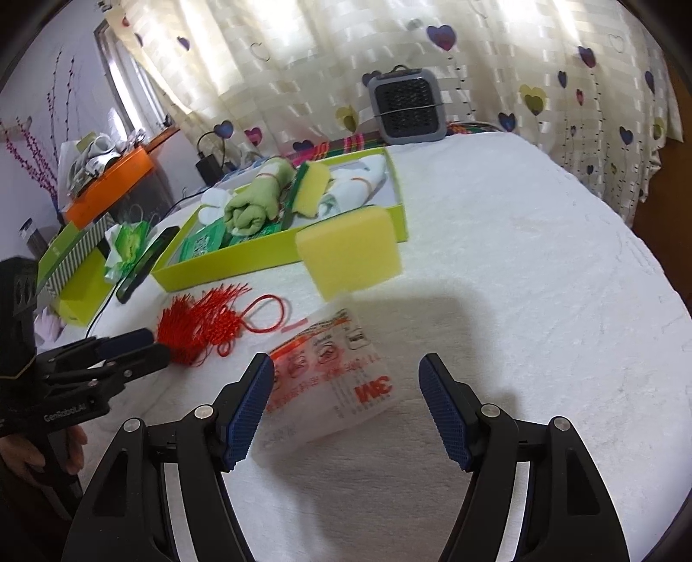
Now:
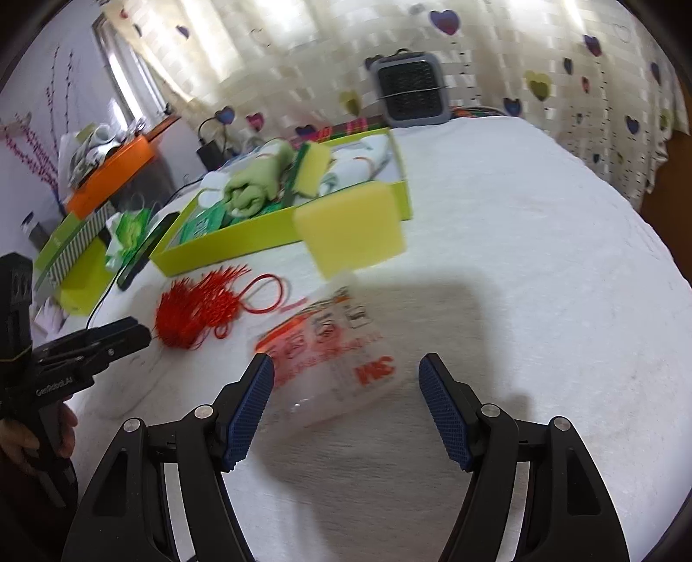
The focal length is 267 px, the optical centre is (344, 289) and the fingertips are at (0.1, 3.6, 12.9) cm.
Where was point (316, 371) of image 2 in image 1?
[318, 390]
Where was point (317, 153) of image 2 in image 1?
[316, 173]
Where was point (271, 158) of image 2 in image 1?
[271, 177]
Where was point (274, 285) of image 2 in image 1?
[275, 305]
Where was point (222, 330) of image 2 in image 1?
[225, 349]
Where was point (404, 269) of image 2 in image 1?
[400, 291]
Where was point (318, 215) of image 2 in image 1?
[318, 239]
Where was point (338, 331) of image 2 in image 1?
[339, 352]
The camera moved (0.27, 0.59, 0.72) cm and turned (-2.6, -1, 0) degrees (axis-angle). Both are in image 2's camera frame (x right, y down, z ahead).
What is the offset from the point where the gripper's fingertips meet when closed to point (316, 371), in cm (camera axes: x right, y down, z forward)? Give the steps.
In image 1: (318, 390)
Lens distortion: small
Corrected for the turn = (318, 390) rotated by (2.6, 1, 0) degrees = (323, 376)
Parallax in x = 323 − 316 = 7 px, too small to triangulate
Depth ≈ 12.0 cm
Right of the camera = (x − centre x) × depth ÷ focal length = (316 − 344) × 12.0 ÷ 267 = -1.3 cm
Down from the camera = (y − centre y) × depth ÷ focal length = (371 − 289) × 12.0 ÷ 267 = 3.7 cm
Offset = (right, down, depth) − fingertips = (-1.3, 3.7, 12.0) − (0.1, 3.6, 12.9) = (-1.4, 0.1, -0.9) cm
Is that point where the fingertips would close? yes
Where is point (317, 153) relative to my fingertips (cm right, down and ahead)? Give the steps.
In image 1: (316, 173)
Lens distortion: too large to triangulate
Depth ≈ 21.8 cm
Right of the camera ≈ -2.4 cm
Down from the camera ≈ -12.4 cm
Offset = (right, down, depth) − fingertips = (-2.4, -12.4, 21.8) − (0.1, 3.6, 12.9) = (-2.5, -16.0, 8.9) cm
Is that point where the fingertips would close? no
